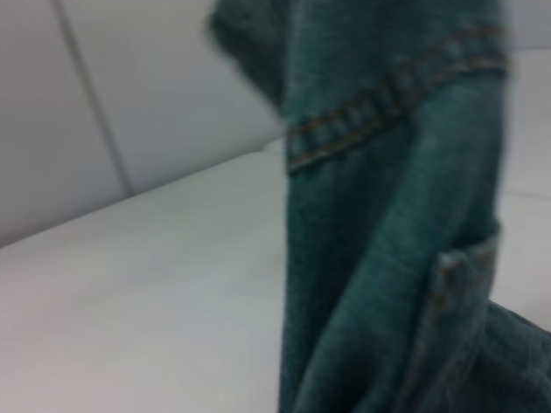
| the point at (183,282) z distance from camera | 42 cm |
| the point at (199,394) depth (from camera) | 29 cm |
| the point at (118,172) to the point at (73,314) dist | 26 cm |
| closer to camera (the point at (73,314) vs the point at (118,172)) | the point at (73,314) |
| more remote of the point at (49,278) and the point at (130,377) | the point at (49,278) |
